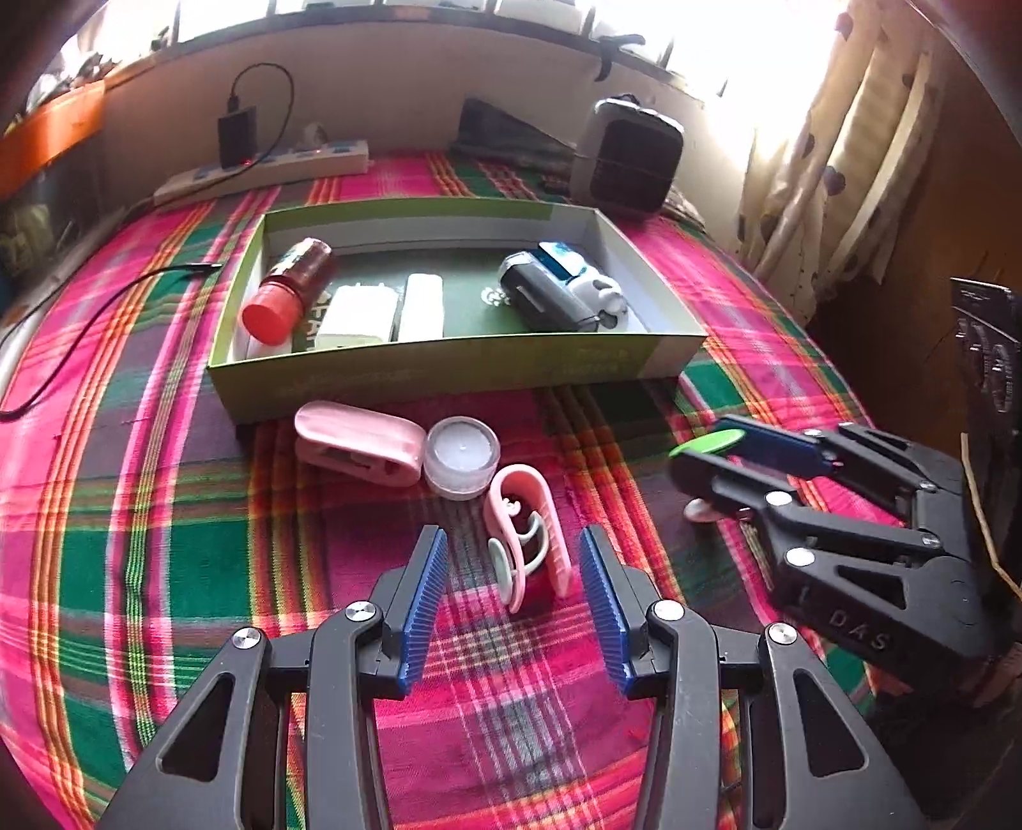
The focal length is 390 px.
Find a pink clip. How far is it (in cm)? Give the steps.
Position in the image: (523, 482)
Opposite edges: (488, 545), (560, 526)
Size in the image = sqrt((560 - 488)^2 + (545 - 526)^2) = 74 px
Physical size: about 2.5 cm
Distance = focal length * physical size / size in the image = 390 * 2.5 / 74 = 13.2 cm
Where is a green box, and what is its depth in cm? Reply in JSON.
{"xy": [377, 237], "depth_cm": 22.8}
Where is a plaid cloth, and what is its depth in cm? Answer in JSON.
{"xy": [516, 730], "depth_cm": 10.0}
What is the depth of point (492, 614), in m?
0.123
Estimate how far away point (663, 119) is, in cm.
29.1
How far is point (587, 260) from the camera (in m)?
0.277
